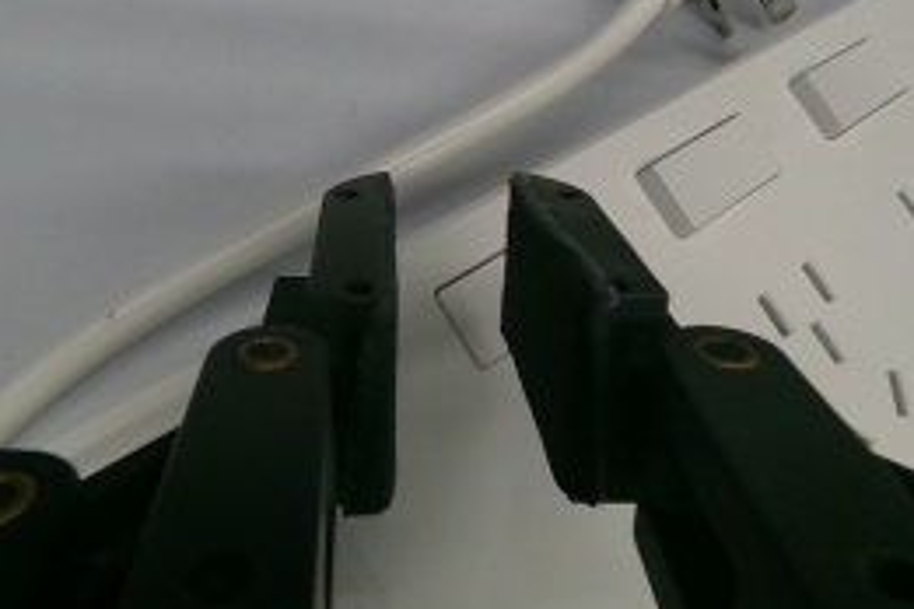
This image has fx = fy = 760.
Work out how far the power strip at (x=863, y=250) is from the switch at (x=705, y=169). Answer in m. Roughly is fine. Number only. 0.03
